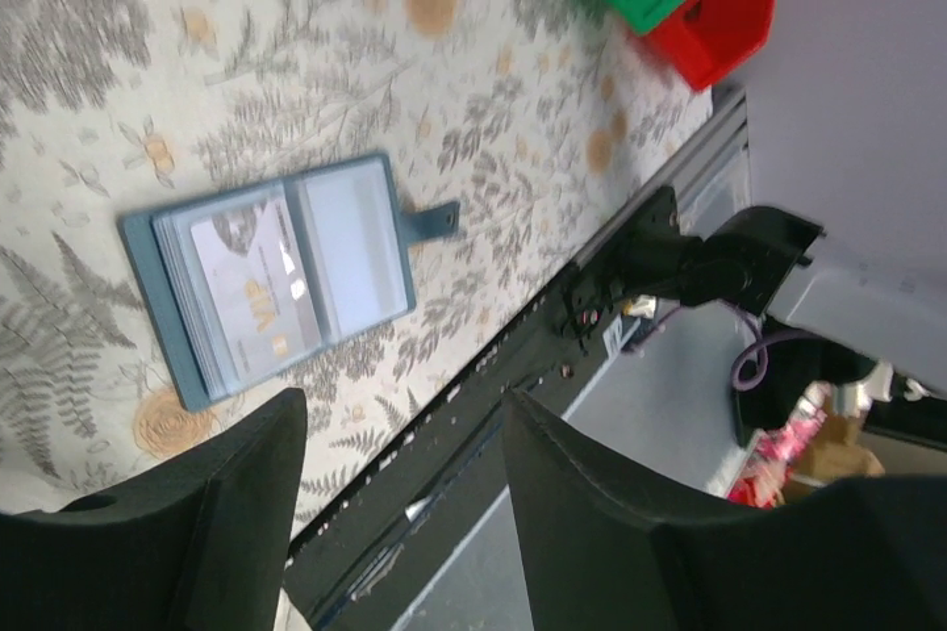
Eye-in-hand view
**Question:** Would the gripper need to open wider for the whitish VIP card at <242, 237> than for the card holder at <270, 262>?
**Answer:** No

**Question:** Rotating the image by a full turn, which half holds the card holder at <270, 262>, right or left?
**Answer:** Left

